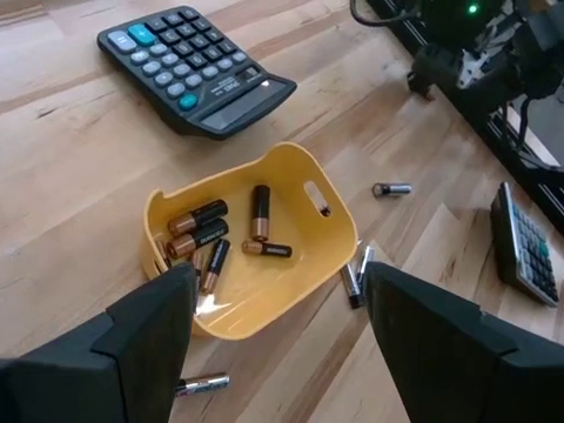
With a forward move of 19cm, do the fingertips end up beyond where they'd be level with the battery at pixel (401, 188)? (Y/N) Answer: N.
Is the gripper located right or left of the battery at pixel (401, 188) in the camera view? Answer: Left.
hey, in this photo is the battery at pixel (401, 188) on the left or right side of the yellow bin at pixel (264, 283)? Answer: Right.
